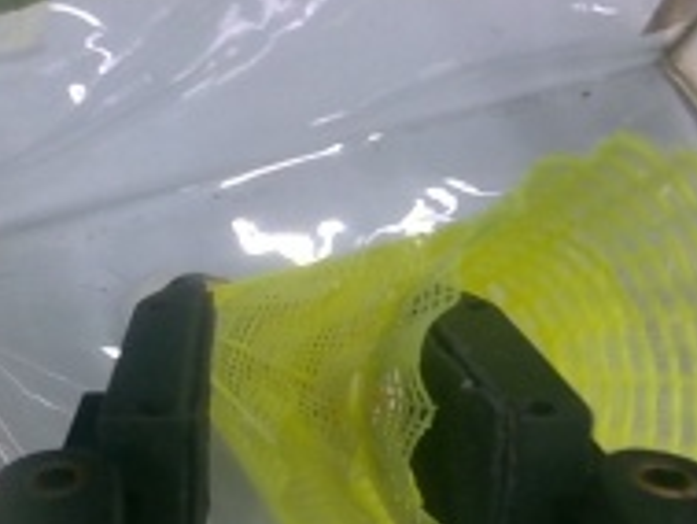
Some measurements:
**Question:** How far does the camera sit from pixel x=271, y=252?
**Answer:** 213 mm.

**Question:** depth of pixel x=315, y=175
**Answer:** 223 mm.

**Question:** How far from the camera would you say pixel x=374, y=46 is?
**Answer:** 242 mm.

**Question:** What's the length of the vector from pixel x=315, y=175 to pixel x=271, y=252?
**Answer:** 26 mm.

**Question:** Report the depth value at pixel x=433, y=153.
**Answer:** 229 mm.

